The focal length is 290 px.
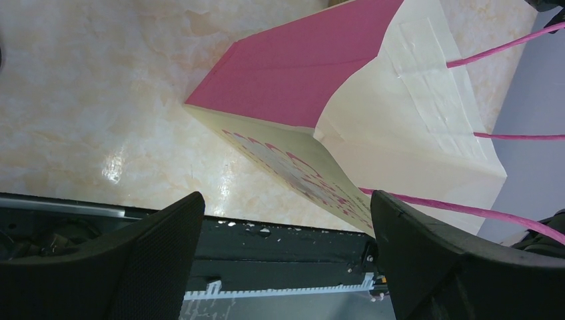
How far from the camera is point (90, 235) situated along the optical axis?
1.070 feet

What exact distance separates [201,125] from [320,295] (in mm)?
409

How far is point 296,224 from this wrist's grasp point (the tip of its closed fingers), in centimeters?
36.5

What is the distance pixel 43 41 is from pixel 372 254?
24.75 inches

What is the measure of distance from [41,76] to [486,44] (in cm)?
81.9

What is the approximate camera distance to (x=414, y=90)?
0.235 m

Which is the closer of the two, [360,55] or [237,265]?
[360,55]

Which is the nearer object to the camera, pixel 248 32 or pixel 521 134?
pixel 248 32

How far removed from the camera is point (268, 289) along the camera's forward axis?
0.499 meters

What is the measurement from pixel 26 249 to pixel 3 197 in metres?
0.110

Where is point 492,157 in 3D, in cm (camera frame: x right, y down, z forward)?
(17.8, -0.3, 24.7)

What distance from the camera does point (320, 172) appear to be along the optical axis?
19.6 cm

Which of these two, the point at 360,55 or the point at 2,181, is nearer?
the point at 360,55

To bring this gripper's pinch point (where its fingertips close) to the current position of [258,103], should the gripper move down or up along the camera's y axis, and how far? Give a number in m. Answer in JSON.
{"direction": "up", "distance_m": 0.059}

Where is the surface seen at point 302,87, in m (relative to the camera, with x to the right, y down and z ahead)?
(0.009, -0.043, 0.172)

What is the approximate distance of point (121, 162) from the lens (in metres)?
0.344

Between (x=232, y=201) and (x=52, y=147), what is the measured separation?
0.736 feet

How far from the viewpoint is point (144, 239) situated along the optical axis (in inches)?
3.42

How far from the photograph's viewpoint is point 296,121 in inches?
6.01

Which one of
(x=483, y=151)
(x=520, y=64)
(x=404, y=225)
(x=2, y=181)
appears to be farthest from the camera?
(x=520, y=64)

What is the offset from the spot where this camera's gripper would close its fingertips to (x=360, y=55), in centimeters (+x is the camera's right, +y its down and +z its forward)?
(3.9, -7.5, 0.2)

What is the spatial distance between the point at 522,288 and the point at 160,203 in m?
0.389

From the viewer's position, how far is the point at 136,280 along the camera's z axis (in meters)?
0.082

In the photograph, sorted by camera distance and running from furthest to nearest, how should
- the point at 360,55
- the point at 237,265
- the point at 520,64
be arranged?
the point at 520,64
the point at 237,265
the point at 360,55

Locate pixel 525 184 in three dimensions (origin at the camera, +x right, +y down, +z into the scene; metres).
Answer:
(0.613, 0.062, 0.732)

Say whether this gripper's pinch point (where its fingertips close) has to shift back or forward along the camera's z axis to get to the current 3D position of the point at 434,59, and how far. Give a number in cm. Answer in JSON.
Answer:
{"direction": "forward", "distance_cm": 4.7}

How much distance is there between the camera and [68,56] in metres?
0.295
